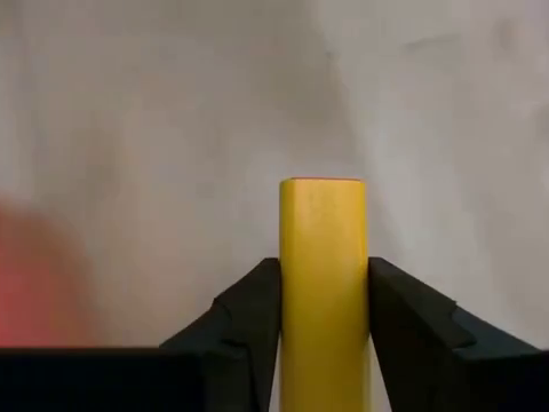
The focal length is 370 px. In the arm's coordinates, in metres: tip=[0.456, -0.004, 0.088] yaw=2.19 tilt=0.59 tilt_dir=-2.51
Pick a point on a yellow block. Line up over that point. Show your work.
Yellow block: at (324, 258)
Spot straight below the gripper: (325, 270)
Offset right in the image ≈ -0.002 m
Offset up in the image ≈ 0.003 m
Image right, in the arm's axes = (cos(yaw), sin(yaw)) = (cos(2.19), sin(2.19)) = (-0.580, 0.814)
Image up, in the arm's axes = (-sin(yaw), cos(yaw)) = (-0.814, -0.580)
Move = offset right * image right + offset up * image up = -0.002 * (-0.580, 0.814) + 0.003 * (-0.814, -0.580) = (-0.001, -0.003) m
Target = tip + move = (0.456, -0.004) + (-0.001, -0.003) = (0.455, -0.007) m
Distance to move = sqrt((-0.001)^2 + (-0.003)^2) = 0.003 m
Lined up before the move (within 0.02 m)? 0.003 < 0.02, so yes
